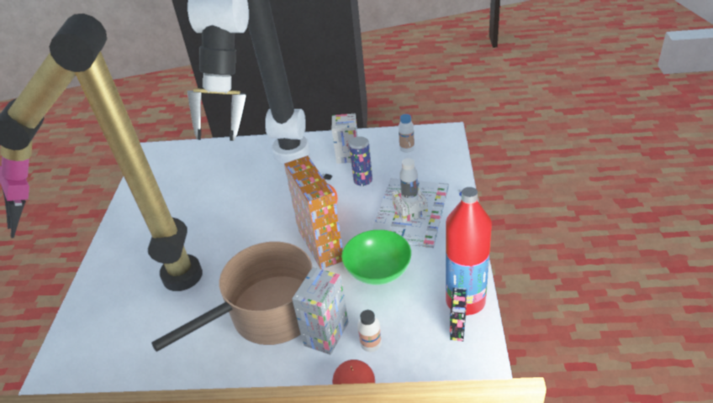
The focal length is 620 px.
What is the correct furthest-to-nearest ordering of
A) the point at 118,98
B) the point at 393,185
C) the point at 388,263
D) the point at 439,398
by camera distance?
the point at 393,185, the point at 388,263, the point at 118,98, the point at 439,398

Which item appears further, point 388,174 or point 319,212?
point 388,174

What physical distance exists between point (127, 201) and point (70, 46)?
745mm

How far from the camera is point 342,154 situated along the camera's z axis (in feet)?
5.763

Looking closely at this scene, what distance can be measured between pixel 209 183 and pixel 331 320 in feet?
2.270

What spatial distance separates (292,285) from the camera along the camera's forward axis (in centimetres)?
143.9

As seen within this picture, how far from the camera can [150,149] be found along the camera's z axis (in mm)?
1918

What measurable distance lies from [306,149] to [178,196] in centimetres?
38.2

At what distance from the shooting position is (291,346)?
1316mm

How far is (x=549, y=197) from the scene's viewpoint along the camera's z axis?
2.767m

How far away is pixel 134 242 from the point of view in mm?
1607

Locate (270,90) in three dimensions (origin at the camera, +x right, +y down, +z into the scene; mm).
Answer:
(-228, -294, 1647)

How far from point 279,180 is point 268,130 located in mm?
144

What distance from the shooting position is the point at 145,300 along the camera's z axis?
57.19 inches

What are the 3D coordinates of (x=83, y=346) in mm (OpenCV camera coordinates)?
(-598, 318, 1367)

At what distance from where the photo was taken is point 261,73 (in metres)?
1.620

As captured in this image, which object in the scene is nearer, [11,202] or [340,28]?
[11,202]
